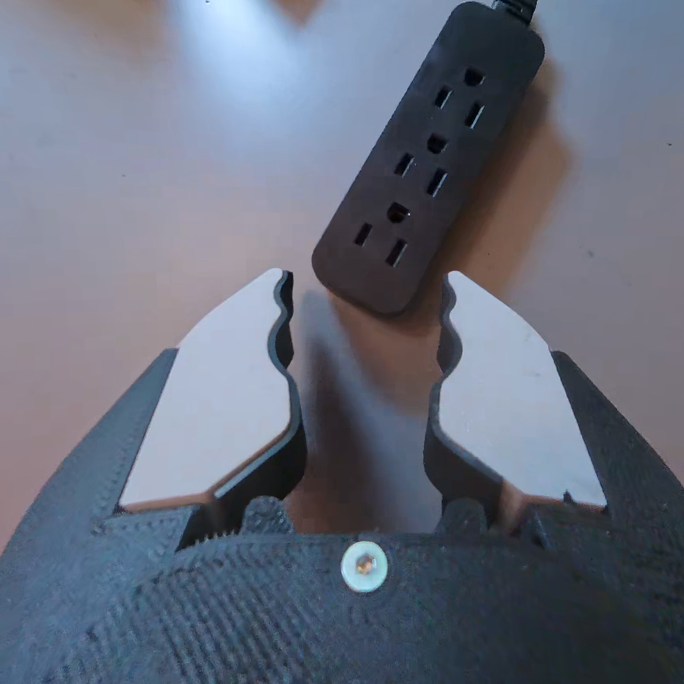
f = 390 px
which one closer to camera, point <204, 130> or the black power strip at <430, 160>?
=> the black power strip at <430, 160>
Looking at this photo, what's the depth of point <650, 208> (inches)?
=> 5.6 in
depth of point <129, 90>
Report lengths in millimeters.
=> 169 mm
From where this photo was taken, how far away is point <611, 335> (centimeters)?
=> 14.4 cm
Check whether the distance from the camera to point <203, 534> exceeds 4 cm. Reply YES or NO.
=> YES
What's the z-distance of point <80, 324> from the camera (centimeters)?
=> 17.0 cm
